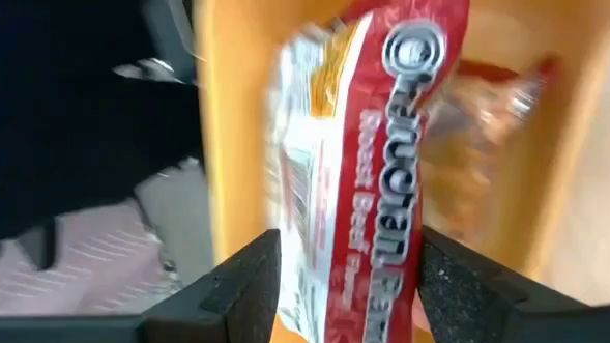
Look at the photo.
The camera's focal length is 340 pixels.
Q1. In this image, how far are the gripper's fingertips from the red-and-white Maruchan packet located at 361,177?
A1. Distance is 1.1 in.

